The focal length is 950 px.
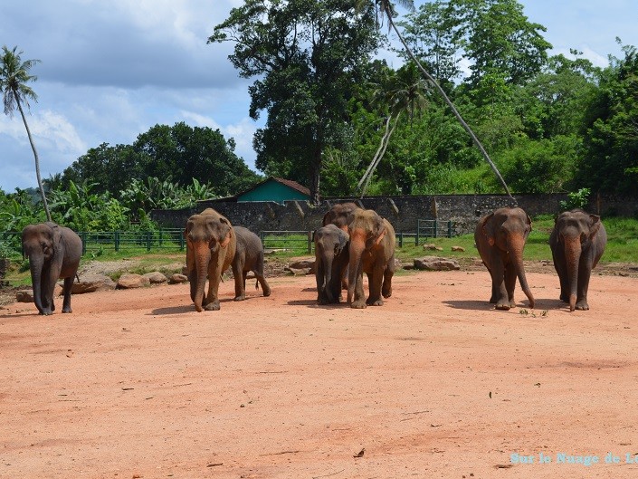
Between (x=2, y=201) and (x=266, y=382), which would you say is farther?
(x=2, y=201)

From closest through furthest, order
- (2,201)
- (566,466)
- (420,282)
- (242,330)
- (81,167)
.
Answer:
(566,466), (242,330), (420,282), (2,201), (81,167)

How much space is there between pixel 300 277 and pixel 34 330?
37.8ft

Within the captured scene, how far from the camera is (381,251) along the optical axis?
714 inches

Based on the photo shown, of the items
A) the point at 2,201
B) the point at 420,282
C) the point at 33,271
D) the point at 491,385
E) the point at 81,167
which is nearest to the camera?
the point at 491,385

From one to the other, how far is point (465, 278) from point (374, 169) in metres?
28.7

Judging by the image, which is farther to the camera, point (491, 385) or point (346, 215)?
point (346, 215)

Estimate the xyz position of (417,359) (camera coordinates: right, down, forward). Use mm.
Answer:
(1242, 1516, 11993)

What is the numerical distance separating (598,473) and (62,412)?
5.33 m

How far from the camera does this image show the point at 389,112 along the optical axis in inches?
2131

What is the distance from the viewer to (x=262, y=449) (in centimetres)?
782

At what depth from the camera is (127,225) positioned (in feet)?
154

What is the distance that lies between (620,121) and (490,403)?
34.9m

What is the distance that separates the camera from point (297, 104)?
152 ft

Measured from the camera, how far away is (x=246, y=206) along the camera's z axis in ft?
145

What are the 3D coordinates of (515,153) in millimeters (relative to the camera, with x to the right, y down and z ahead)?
(10027, -4390, 48630)

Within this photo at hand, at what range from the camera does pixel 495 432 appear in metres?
8.02

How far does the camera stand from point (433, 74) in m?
70.8

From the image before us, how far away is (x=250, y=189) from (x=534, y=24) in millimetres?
28740

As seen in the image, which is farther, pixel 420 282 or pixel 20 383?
pixel 420 282

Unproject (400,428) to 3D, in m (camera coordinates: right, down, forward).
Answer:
(0.71, 1.64, 8.28)

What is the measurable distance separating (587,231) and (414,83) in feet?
113

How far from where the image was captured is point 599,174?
139 ft
